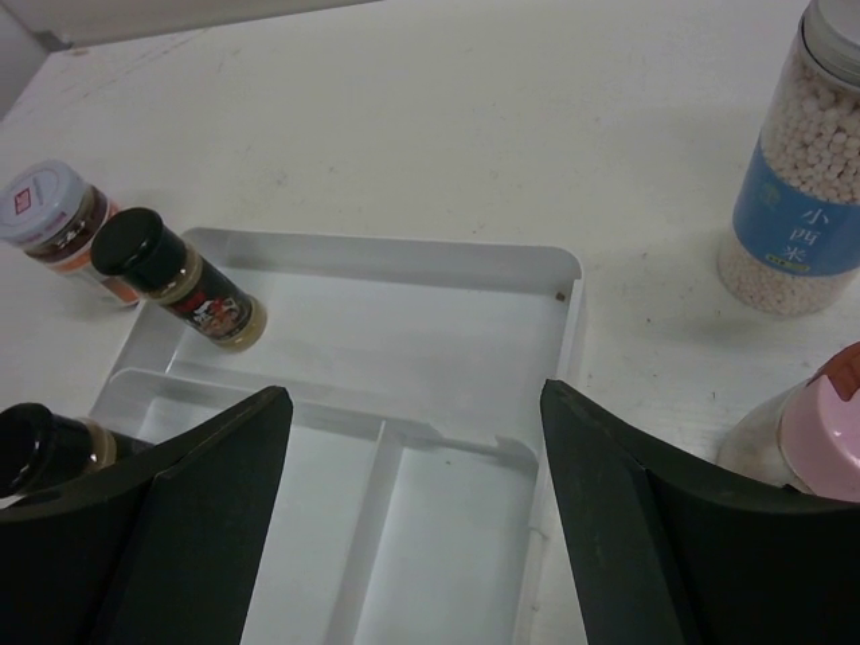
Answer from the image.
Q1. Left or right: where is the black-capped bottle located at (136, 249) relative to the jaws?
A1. left

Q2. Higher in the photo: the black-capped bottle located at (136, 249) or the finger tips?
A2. the black-capped bottle located at (136, 249)

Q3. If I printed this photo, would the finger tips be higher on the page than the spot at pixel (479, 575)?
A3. yes

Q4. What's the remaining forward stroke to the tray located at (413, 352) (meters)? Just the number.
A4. 0.106

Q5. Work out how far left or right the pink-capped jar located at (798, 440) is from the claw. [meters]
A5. right by 0.114

